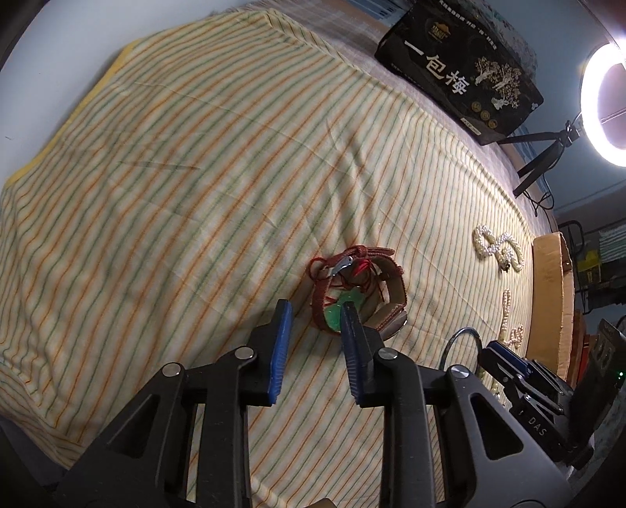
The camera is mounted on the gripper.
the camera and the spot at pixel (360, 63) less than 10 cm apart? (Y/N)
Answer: N
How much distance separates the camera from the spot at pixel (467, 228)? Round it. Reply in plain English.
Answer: I'd say 22 cm.
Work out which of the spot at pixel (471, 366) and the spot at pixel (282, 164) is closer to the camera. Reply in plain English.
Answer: The spot at pixel (282, 164) is in front.
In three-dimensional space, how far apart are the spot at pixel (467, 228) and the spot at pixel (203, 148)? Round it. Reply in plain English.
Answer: Looks like 25 cm.
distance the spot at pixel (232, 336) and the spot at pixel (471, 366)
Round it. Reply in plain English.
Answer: Looks like 22 cm.
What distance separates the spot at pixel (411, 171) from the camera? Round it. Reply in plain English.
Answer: The spot at pixel (411, 171) sits about 20 cm away.
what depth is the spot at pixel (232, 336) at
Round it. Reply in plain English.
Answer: It's roughly 12 cm from the lens.
